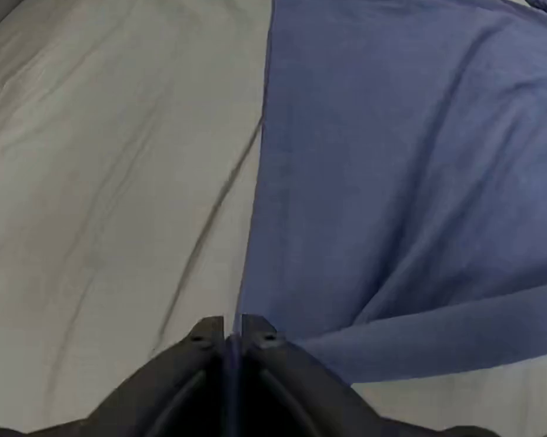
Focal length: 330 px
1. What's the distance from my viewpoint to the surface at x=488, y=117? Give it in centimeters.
24 cm
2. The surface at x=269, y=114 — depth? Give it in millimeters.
245 mm
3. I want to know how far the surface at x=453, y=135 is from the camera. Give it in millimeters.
235 mm
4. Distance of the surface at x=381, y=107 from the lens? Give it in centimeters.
25 cm
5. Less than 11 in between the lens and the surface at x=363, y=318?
Yep
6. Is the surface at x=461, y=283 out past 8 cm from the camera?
Yep
